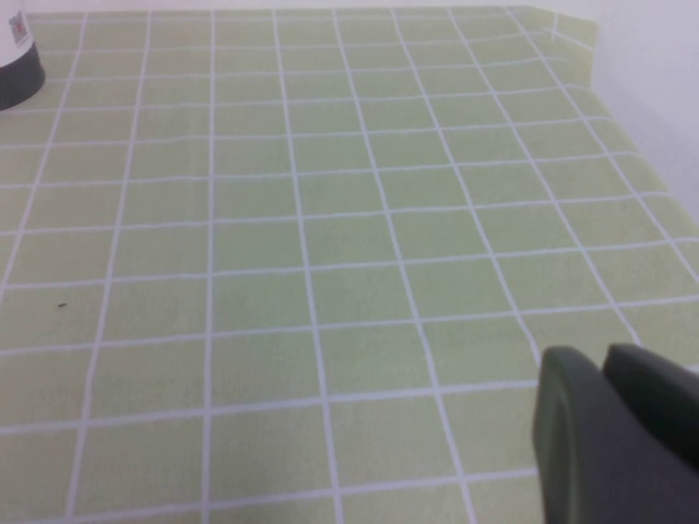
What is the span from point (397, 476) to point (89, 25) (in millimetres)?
428

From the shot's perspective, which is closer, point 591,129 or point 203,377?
point 203,377

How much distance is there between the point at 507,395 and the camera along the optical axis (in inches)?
11.52

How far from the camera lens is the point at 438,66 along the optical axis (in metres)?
0.495

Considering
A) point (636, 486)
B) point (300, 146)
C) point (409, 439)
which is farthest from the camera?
point (300, 146)

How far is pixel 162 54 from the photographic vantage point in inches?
19.40

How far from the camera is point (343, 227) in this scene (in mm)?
368

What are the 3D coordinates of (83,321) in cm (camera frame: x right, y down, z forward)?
(-12.2, 2.5, 31.4)

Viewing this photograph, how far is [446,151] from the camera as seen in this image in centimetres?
42.3

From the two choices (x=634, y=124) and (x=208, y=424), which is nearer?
(x=208, y=424)

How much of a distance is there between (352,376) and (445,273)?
8.3 centimetres

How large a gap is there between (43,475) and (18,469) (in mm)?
11

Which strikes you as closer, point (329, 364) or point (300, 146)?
point (329, 364)

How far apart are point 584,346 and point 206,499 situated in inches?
7.32

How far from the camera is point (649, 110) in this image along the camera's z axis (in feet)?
1.559

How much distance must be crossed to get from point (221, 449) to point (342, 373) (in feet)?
0.206

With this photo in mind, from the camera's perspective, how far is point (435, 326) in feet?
1.047

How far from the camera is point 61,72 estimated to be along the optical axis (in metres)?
0.468

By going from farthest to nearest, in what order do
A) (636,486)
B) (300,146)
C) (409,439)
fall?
(300,146), (409,439), (636,486)

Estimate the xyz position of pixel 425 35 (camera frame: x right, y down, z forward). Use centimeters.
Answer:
(6.8, -18.7, 52.7)

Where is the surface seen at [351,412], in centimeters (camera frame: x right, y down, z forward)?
(0.5, 6.2, 28.3)

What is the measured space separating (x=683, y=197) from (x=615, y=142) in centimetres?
5.6

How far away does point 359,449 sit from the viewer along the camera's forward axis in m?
0.271
